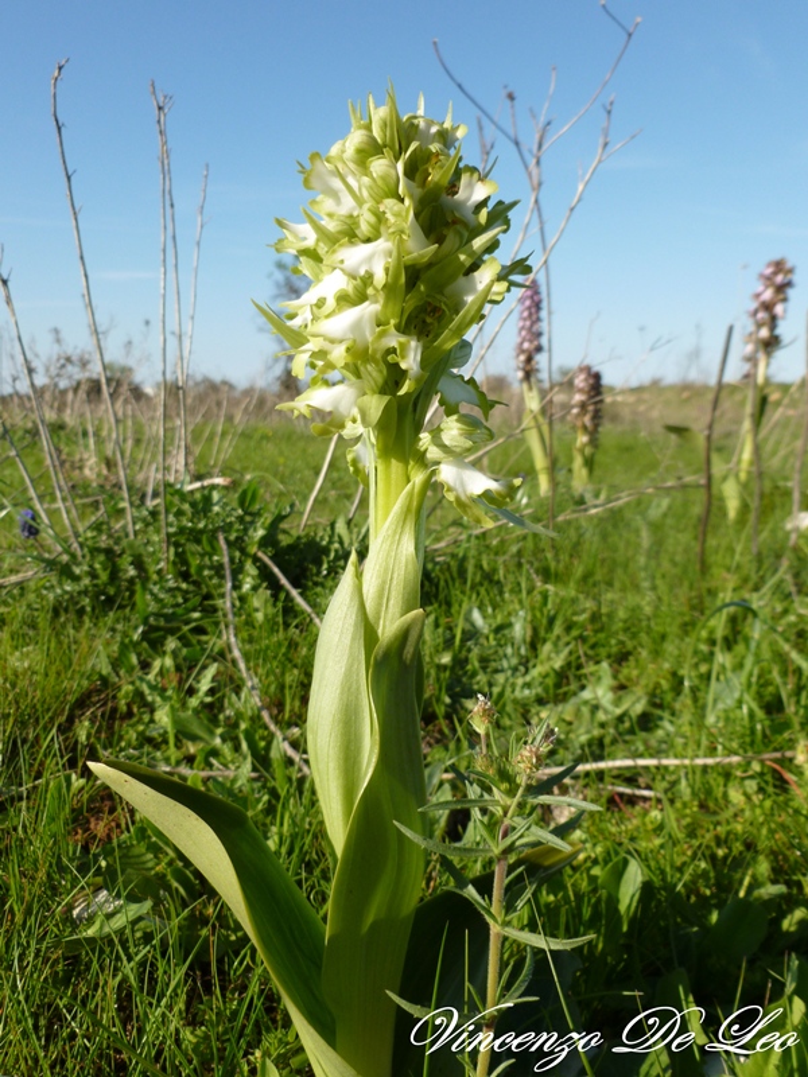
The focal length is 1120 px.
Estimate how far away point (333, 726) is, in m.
0.562
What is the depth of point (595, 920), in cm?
67.8
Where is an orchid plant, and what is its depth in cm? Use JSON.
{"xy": [532, 383], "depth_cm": 189.2}
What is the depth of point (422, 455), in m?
0.599
